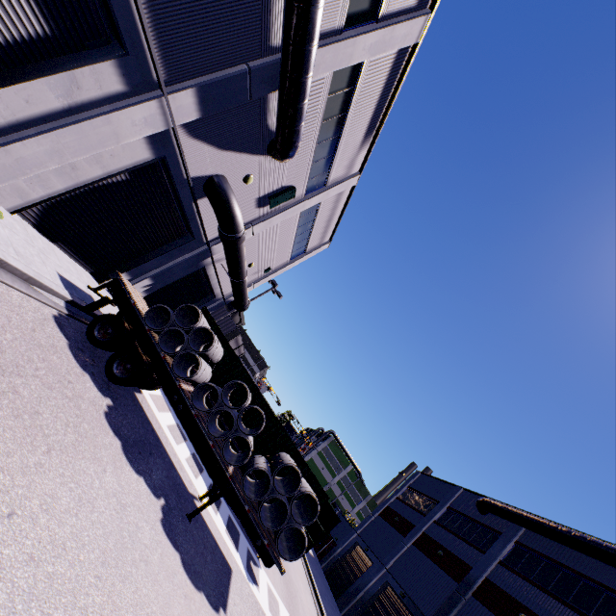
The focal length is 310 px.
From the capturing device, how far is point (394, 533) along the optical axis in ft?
98.0

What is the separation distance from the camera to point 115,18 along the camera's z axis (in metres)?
6.27

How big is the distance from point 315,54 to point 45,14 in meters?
5.98

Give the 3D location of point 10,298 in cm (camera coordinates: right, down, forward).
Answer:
(-623, -19, 645)

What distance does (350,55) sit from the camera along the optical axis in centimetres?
1043

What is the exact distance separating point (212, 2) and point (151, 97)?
2556 millimetres

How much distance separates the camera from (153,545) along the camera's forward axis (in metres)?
6.12

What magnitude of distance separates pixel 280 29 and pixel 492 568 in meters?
30.4

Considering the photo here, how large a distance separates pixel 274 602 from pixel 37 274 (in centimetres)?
1342

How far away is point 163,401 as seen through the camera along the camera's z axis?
13.0m

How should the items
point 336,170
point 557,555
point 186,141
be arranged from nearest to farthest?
point 186,141, point 336,170, point 557,555

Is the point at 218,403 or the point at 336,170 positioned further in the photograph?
the point at 336,170

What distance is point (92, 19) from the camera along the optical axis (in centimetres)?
634

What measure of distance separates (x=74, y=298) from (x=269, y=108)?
28.7 ft

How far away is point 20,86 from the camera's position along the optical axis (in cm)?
632

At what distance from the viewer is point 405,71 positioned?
12867 millimetres

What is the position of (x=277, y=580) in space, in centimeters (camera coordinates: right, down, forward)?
(-133, 1197, 1352)

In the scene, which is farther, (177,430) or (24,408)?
(177,430)

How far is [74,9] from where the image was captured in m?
6.06

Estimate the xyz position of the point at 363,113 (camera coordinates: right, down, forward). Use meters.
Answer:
(2.50, -8.81, 13.92)

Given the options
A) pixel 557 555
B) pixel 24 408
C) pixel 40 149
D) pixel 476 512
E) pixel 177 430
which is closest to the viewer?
pixel 24 408

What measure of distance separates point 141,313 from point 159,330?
0.86 meters

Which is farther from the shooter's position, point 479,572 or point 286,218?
point 479,572
